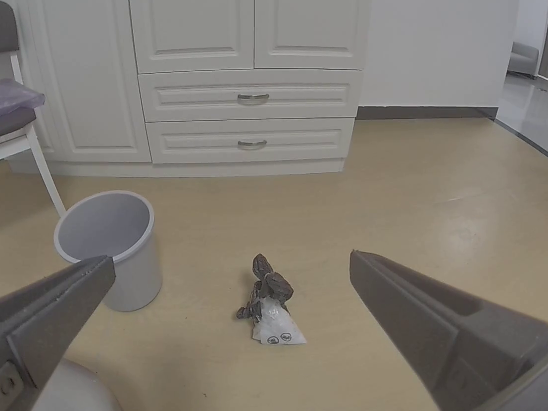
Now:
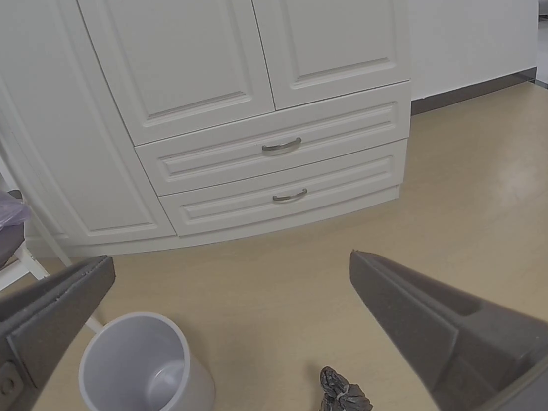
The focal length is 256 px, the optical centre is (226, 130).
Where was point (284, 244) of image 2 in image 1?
[240, 186]
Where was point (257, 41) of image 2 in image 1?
[251, 13]
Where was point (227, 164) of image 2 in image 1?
[207, 104]
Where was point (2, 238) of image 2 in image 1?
[14, 115]
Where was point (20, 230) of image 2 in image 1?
[31, 112]
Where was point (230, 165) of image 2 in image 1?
[210, 106]
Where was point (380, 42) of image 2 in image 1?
[344, 35]
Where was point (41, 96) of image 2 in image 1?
[72, 18]
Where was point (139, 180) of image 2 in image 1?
[133, 104]
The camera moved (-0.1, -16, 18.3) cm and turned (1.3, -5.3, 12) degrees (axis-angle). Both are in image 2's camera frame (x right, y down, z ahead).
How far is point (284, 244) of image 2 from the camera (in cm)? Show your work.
Match in image 1: (240, 186)
Lens distortion: too large to triangulate
Depth ≈ 79.4 cm
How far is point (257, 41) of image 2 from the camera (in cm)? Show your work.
Match in image 1: (251, 13)
Lens distortion: too large to triangulate
Depth ≈ 58.1 cm
